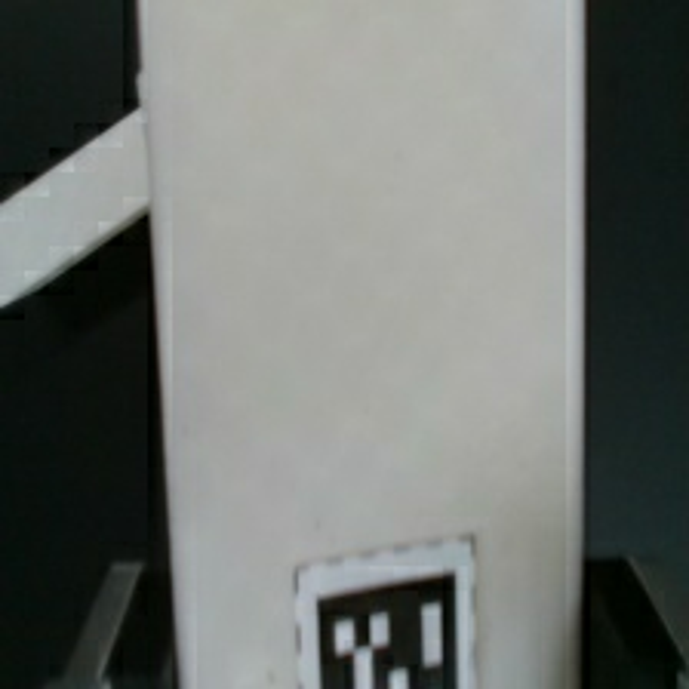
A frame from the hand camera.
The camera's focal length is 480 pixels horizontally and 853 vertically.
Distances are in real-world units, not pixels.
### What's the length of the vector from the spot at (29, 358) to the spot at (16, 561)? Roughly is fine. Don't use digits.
Fifty-eight millimetres

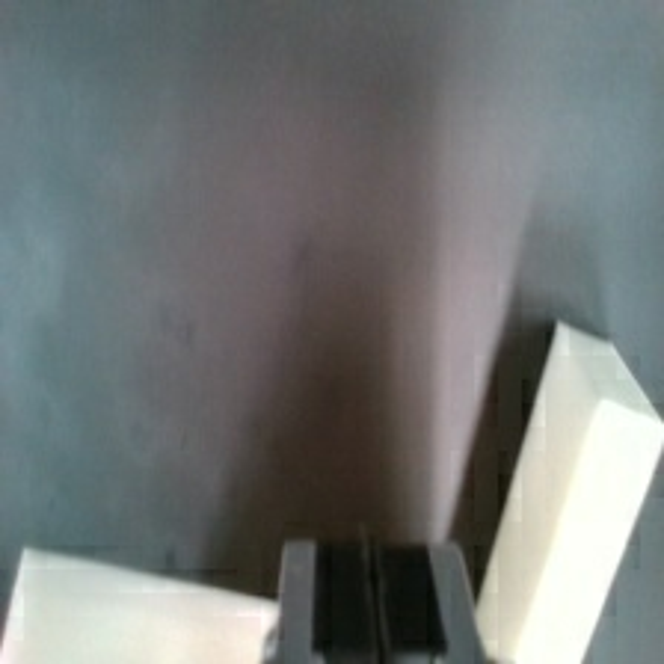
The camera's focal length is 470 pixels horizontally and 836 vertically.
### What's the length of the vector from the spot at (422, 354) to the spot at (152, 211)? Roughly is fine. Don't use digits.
Ninety-one millimetres

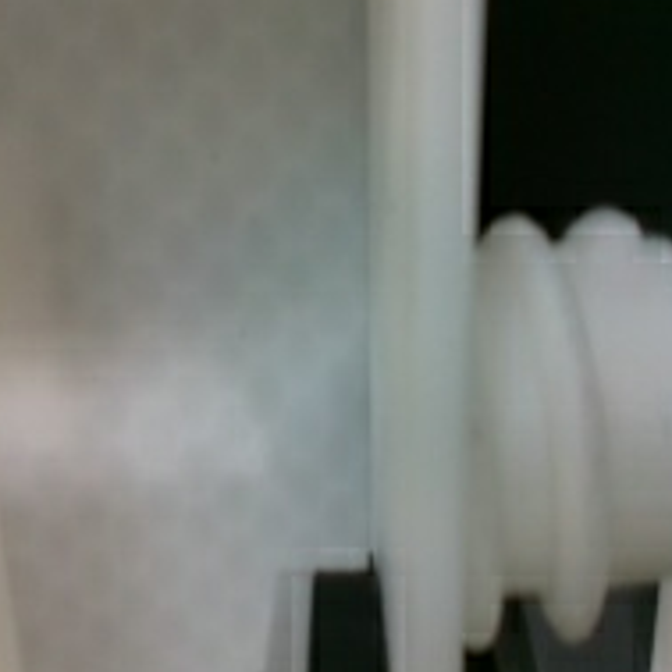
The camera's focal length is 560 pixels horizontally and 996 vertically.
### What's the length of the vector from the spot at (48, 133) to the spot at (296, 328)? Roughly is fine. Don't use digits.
Thirty-three millimetres

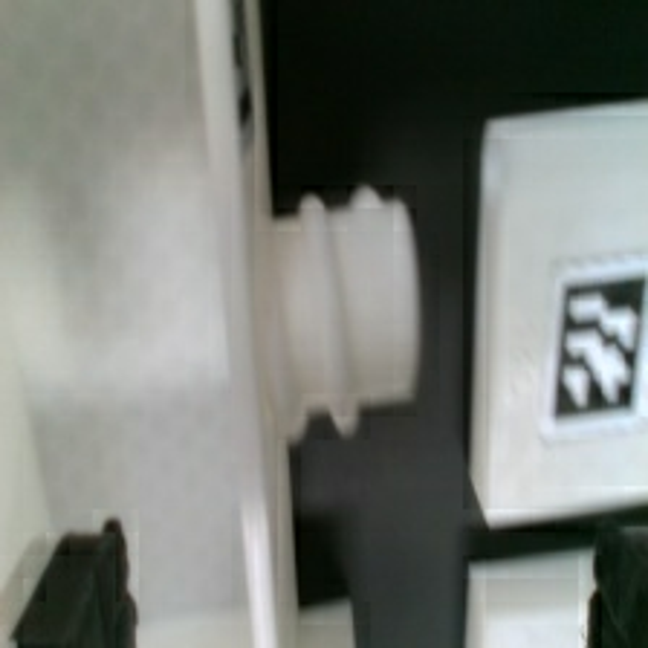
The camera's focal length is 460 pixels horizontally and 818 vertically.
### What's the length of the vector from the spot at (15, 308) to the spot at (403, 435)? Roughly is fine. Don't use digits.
Ninety-four millimetres

